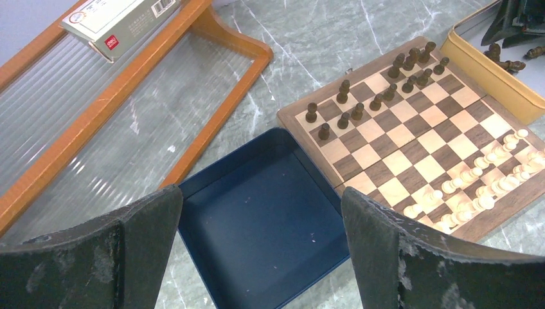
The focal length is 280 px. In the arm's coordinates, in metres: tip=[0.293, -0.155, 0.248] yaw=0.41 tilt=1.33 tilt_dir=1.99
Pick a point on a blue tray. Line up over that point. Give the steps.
Blue tray: pixel (261, 226)
Spot straight below the gripper: (274, 247)
Offset right in the image ≈ -0.017 m
Offset up in the image ≈ 0.026 m
Image right, in the arm's axes = (cos(yaw), sin(yaw)) = (cos(0.41), sin(0.41)) = (0.917, 0.399)
Image up, in the arm's axes = (-sin(yaw), cos(yaw)) = (-0.399, 0.917)
Move = offset right × image right + offset up × image up = -0.017 × (0.917, 0.399) + 0.026 × (-0.399, 0.917) = (-0.026, 0.017) m
Target = tip + move = (0.293, -0.155) + (-0.026, 0.017) = (0.267, -0.138) m
Distance to move = √((-0.026)² + 0.017²) = 0.031 m
Lined up before moving (within 0.02 m)? 0.031 ≥ 0.02, so no
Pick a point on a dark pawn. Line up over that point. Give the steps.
Dark pawn: pixel (311, 116)
Spot straight below the gripper: (274, 247)
Offset right in the image ≈ 0.054 m
Offset up in the image ≈ 0.177 m
Image right, in the arm's axes = (cos(yaw), sin(yaw)) = (cos(0.41), sin(0.41)) = (0.917, 0.399)
Image up, in the arm's axes = (-sin(yaw), cos(yaw)) = (-0.399, 0.917)
Move = offset right × image right + offset up × image up = 0.054 × (0.917, 0.399) + 0.177 × (-0.399, 0.917) = (-0.021, 0.184) m
Target = tip + move = (0.293, -0.155) + (-0.021, 0.184) = (0.272, 0.029) m
Distance to move = √((-0.021)² + 0.184²) = 0.185 m
Lined up before moving (within 0.02 m)? 0.185 ≥ 0.02, so no
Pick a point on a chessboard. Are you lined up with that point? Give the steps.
Chessboard: pixel (407, 136)
Spot straight below the gripper: (274, 247)
Offset right in the image ≈ 0.189 m
Offset up in the image ≈ 0.146 m
Image right, in the arm's axes = (cos(yaw), sin(yaw)) = (cos(0.41), sin(0.41)) = (0.917, 0.399)
Image up, in the arm's axes = (-sin(yaw), cos(yaw)) = (-0.399, 0.917)
Move = offset right × image right + offset up × image up = 0.189 × (0.917, 0.399) + 0.146 × (-0.399, 0.917) = (0.115, 0.209) m
Target = tip + move = (0.293, -0.155) + (0.115, 0.209) = (0.408, 0.054) m
Distance to move = √(0.115² + 0.209²) = 0.239 m
Lined up (within 0.02 m)? 0.239 ≥ 0.02, so no
